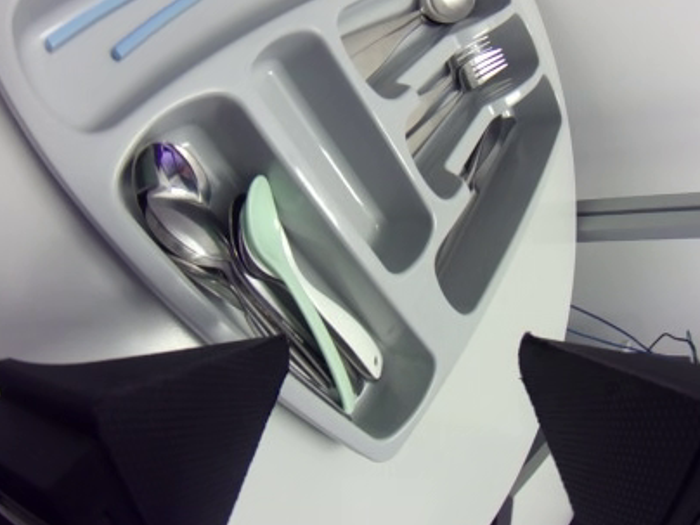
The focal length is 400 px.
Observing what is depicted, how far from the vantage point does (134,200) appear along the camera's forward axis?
132 millimetres

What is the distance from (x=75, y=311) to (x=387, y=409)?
169 mm

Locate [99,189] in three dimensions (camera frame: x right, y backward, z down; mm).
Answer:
(-83, -109, -22)

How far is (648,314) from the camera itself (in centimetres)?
90.3

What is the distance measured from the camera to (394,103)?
7.11 inches

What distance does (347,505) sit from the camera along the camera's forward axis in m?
0.22

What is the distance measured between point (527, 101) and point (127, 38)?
1.130ft

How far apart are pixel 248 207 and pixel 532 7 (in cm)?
56.2

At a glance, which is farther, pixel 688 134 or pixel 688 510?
pixel 688 134

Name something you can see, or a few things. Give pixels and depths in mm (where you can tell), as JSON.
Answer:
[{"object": "tray", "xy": [77, 30]}, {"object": "pale green spoon", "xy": [295, 281], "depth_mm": 176}]

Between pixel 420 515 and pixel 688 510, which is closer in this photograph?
pixel 688 510

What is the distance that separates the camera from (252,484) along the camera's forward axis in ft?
0.58

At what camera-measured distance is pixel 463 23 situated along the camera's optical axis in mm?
267

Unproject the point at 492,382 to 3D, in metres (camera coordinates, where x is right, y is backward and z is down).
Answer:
(0.130, -0.338, 0.113)

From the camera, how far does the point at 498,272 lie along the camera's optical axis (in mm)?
249

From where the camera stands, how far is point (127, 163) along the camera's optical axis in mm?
119

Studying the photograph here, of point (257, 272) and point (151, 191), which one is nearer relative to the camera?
point (151, 191)

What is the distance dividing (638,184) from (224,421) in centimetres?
87.2
